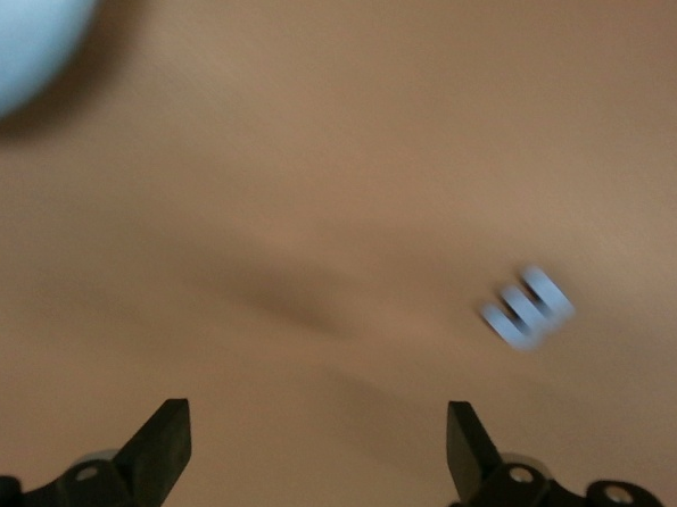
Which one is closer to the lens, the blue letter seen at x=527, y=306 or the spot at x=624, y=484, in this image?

the spot at x=624, y=484

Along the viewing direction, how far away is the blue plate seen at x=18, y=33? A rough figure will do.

21 cm

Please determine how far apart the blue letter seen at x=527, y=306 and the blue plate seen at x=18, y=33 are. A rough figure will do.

27 cm

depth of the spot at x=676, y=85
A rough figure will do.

20 cm

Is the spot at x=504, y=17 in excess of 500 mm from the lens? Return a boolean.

false

